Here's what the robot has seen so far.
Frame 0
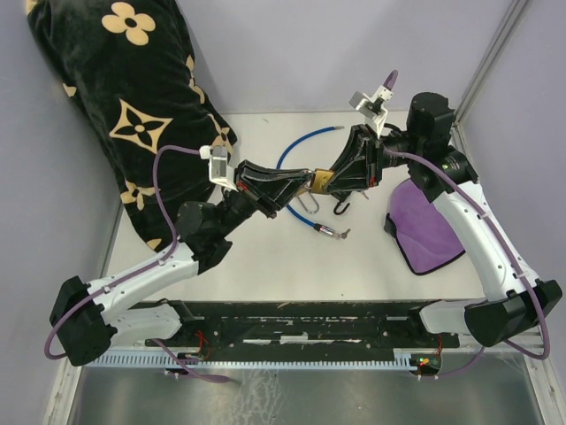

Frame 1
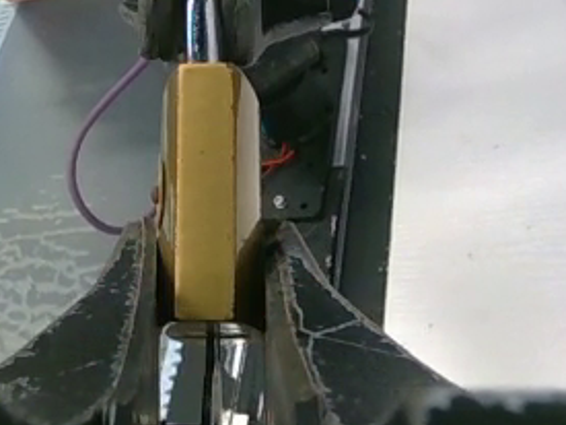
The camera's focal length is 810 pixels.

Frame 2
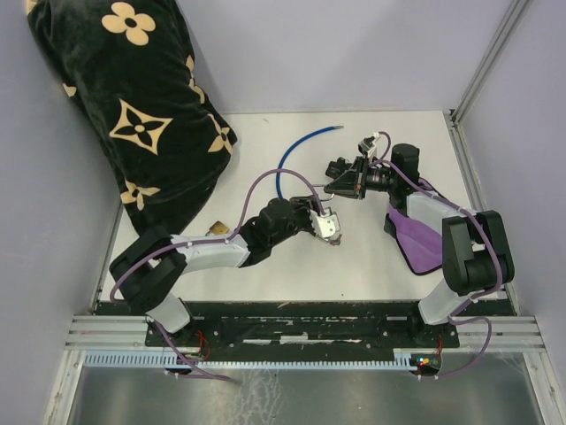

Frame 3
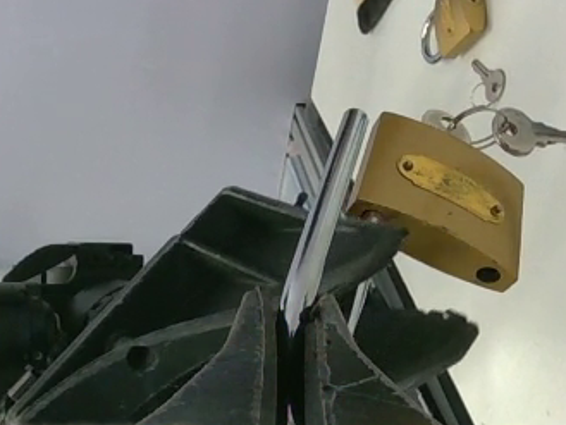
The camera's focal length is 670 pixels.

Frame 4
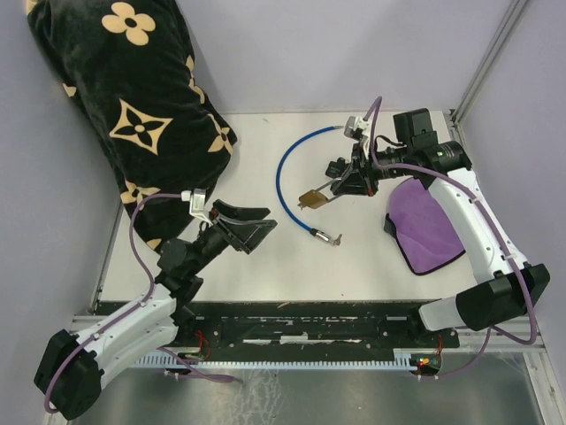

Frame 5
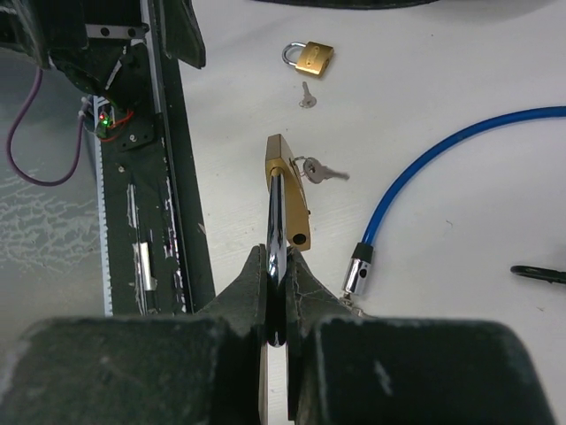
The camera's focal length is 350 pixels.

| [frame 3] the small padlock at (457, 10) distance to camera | 44 cm |
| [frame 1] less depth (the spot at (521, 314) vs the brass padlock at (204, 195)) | the brass padlock at (204, 195) |
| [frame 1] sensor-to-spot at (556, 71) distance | 64 cm |
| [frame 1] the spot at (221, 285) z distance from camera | 13 cm |
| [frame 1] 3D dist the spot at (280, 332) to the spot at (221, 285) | 3 cm |
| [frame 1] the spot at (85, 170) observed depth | 78 cm |
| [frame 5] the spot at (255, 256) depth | 13 cm |
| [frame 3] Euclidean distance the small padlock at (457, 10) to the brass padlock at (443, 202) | 27 cm |
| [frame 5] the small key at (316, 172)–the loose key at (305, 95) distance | 12 cm |
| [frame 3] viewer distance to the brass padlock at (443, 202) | 21 cm |
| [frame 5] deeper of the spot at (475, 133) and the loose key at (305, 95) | the loose key at (305, 95) |
